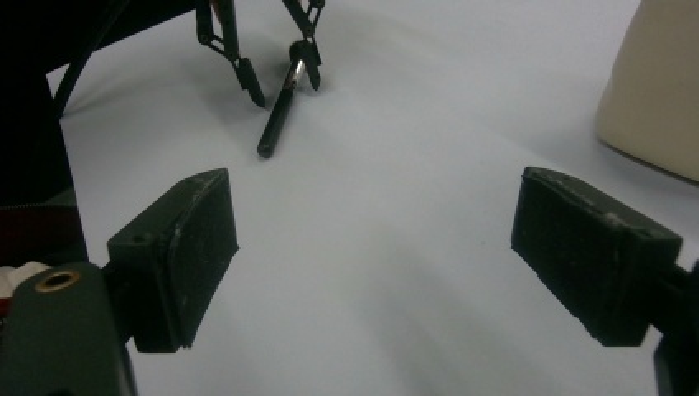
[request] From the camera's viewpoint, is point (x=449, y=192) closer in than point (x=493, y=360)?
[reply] Nope.
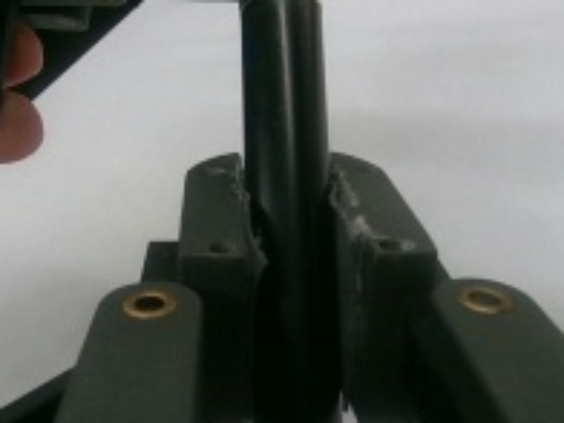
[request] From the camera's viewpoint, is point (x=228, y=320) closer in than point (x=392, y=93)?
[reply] Yep.
